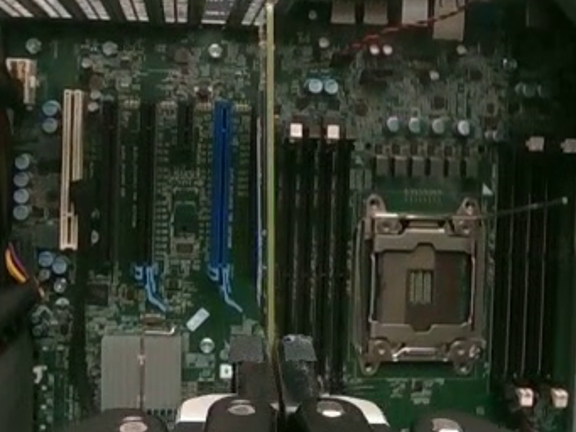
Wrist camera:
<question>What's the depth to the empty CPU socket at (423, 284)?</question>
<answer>0.395 metres</answer>
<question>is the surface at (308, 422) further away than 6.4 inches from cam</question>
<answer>Nope</answer>
